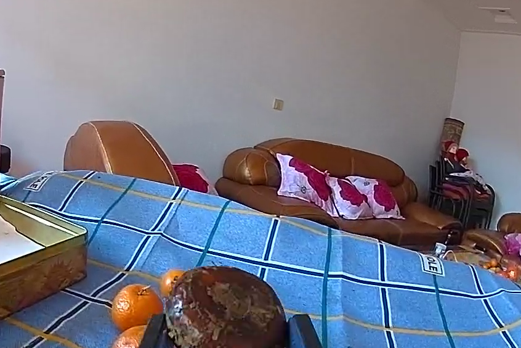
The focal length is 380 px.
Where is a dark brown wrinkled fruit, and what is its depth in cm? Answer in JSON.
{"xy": [226, 327], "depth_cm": 10.7}
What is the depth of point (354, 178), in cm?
298.9
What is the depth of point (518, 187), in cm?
316.0
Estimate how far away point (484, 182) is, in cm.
346.2
